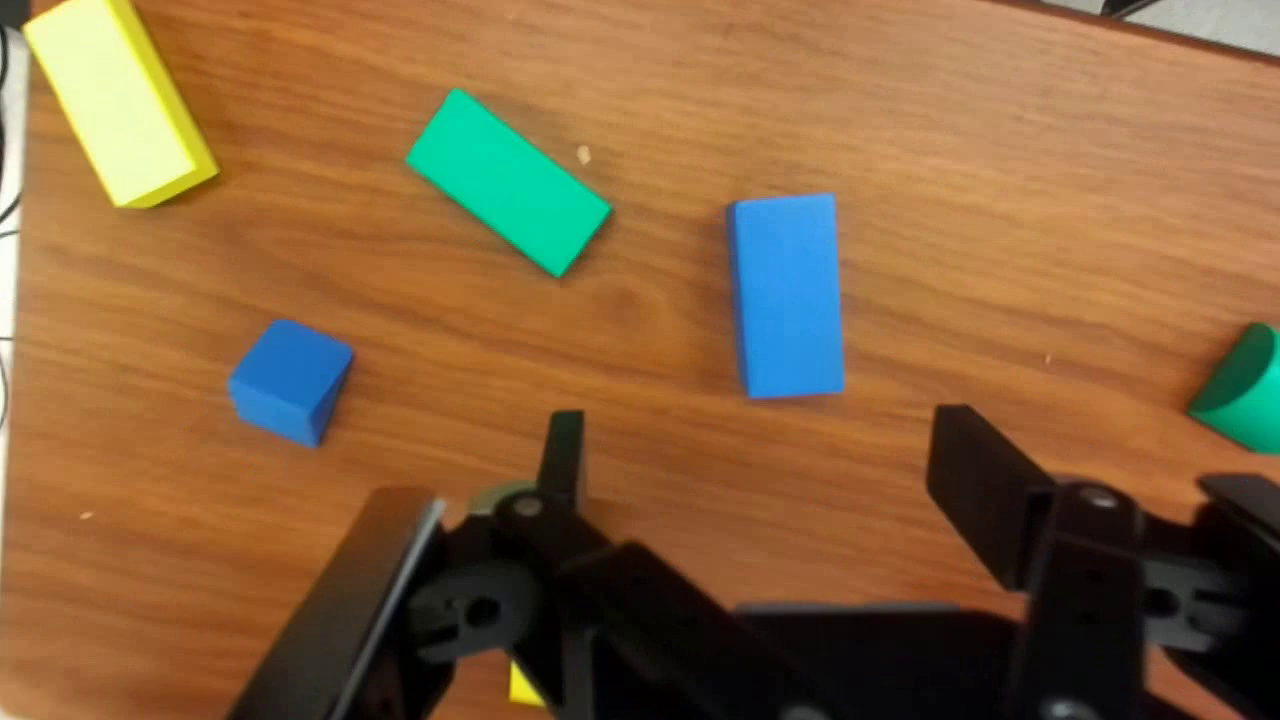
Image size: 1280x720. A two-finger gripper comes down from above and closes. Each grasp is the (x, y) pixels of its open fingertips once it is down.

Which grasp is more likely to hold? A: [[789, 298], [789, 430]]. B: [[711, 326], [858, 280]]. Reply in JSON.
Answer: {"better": "B", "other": "finger_hits_object"}

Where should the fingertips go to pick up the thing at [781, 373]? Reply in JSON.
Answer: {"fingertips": [[701, 304], [864, 286]]}

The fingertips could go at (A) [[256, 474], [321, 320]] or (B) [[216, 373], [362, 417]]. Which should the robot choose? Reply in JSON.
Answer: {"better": "B", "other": "slips"}

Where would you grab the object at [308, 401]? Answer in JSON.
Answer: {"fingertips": [[223, 354], [362, 415]]}

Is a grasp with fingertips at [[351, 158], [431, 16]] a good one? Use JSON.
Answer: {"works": false, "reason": "misses"}

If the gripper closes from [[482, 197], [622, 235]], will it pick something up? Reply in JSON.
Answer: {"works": false, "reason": "finger_hits_object"}

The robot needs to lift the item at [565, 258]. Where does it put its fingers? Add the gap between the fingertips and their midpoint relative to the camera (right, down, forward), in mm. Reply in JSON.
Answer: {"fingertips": [[469, 249], [563, 121]], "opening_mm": 50, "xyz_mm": [-39, -55, 232]}

